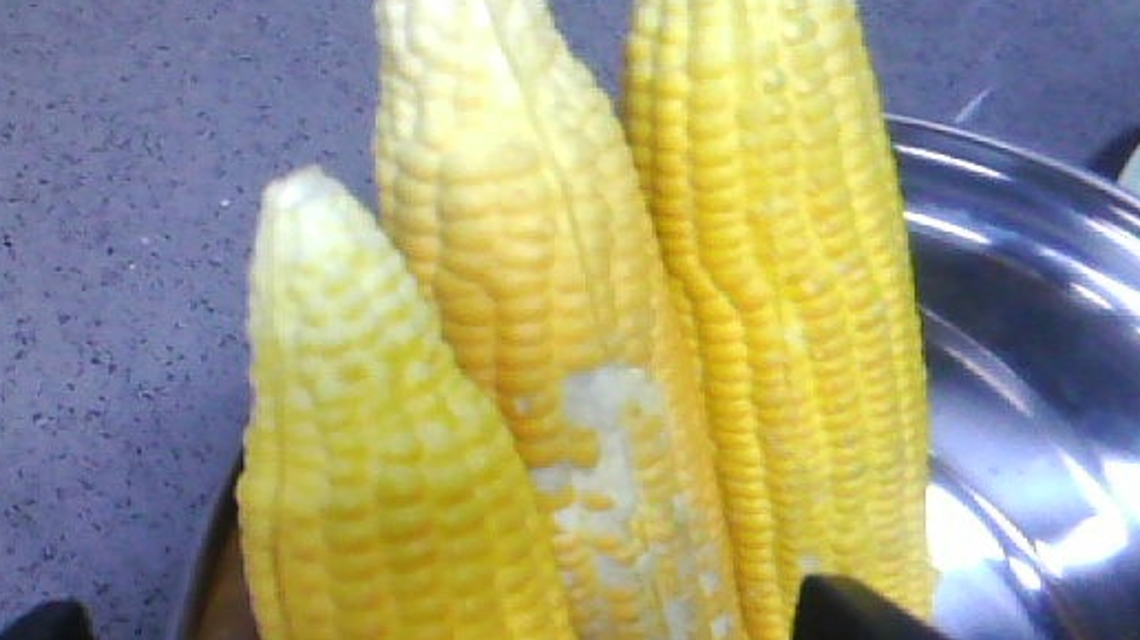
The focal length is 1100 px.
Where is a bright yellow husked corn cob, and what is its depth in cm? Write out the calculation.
Location: (758, 135)
Endpoints: (689, 302), (906, 250)
Span in pixels = sqrt((906 - 689)^2 + (302 - 250)^2) = 223 px
Real span ≈ 3.8 cm
Distance from the camera = focal length * real span / span in pixels = 1100 * 3.8 / 223 = 18.7 cm
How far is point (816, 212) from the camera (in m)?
0.180
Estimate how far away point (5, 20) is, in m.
0.372
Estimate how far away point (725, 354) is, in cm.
19.1
